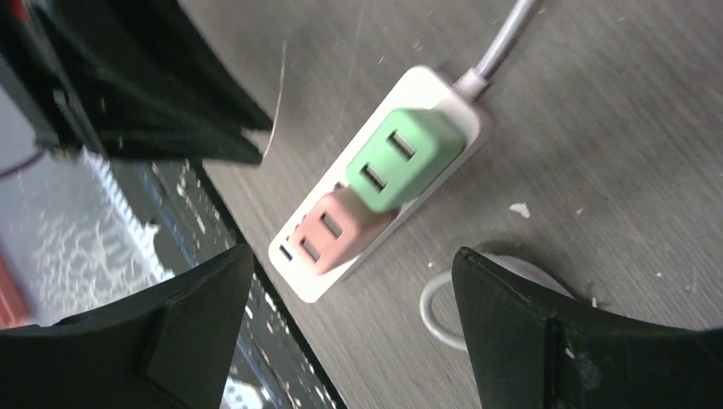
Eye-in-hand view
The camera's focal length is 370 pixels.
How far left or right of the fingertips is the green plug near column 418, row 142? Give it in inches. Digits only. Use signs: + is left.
-1.0

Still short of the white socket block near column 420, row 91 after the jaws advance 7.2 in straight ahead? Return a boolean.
false

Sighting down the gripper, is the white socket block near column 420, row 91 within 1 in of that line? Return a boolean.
false

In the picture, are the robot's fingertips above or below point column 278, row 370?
above

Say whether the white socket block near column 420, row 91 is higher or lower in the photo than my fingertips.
higher

